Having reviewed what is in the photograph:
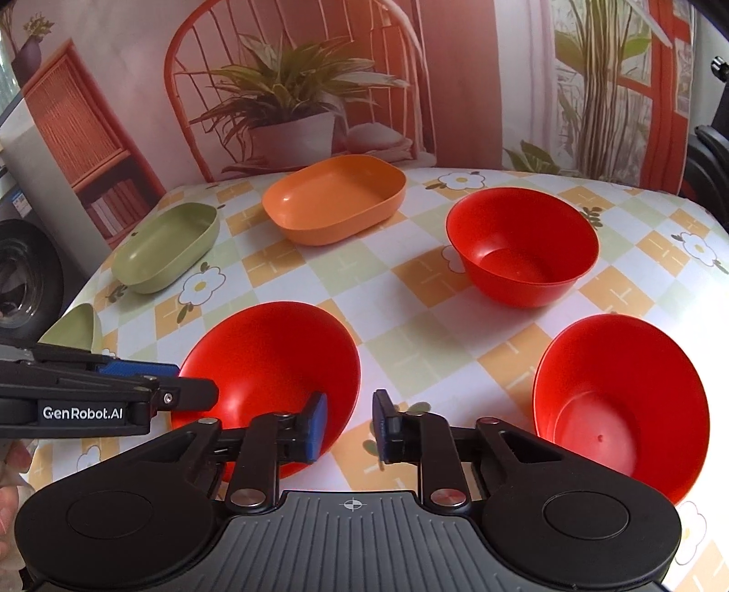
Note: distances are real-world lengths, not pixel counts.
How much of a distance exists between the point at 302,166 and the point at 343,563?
0.573 metres

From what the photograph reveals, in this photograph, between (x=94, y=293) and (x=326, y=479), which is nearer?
(x=326, y=479)

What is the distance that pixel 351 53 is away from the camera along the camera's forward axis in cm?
37.8

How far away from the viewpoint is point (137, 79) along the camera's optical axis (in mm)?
388

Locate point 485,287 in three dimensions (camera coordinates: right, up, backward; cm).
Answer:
(9.6, 2.2, -22.8)

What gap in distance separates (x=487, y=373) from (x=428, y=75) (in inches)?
17.08

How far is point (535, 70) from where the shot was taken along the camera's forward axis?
0.352 meters

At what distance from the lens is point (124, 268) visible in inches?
14.63

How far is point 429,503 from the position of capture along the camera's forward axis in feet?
0.181

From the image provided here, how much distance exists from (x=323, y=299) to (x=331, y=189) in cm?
18.3

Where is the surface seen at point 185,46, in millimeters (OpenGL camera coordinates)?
(-253, 418, -351)

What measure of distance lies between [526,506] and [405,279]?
0.243 metres

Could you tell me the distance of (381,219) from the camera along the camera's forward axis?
1.064 feet

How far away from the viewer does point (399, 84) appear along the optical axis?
0.413 m

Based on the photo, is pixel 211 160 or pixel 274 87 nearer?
pixel 274 87

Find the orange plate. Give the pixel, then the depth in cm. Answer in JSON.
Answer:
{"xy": [335, 197], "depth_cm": 38.8}

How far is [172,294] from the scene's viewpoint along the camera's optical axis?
1.120ft

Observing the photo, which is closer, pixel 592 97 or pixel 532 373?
pixel 532 373
